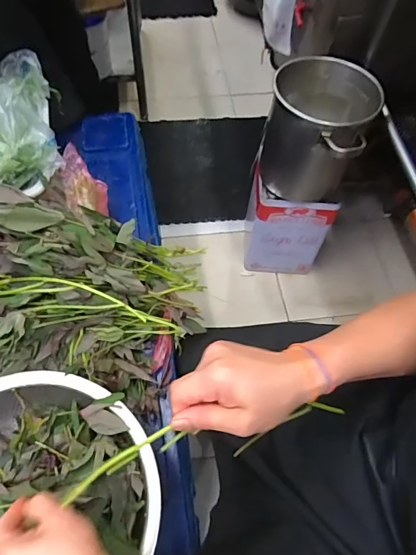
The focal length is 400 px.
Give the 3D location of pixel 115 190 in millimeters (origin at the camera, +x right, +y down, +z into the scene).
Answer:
(-205, -183, 891)

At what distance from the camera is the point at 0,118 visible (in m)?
0.70

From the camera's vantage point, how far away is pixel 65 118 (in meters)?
0.94

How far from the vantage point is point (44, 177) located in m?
0.71

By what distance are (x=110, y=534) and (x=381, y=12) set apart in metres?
1.19

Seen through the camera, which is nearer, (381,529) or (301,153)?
(381,529)

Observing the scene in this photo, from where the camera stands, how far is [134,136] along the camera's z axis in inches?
38.52

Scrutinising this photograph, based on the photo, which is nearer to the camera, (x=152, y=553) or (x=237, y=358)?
(x=237, y=358)

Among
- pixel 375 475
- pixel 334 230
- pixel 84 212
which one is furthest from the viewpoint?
pixel 334 230

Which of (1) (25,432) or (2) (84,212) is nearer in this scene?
(1) (25,432)

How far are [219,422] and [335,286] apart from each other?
1130mm

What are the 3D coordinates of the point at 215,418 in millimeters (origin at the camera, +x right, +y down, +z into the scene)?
(7, 126, 337)

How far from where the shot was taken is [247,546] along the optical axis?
43.9 centimetres

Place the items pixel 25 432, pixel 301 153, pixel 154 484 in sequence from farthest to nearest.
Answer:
1. pixel 301 153
2. pixel 25 432
3. pixel 154 484

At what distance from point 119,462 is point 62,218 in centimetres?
45.0

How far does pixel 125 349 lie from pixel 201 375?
0.35 m

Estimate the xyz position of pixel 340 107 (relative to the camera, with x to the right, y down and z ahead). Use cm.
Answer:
(35.2, -44.1, 112.8)

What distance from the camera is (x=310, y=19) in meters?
1.26

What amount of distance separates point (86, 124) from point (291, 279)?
828 millimetres

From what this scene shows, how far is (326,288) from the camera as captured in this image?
54.39 inches

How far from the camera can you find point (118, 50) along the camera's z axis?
1.74 meters

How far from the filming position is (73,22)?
1.20m

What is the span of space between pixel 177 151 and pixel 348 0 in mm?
788
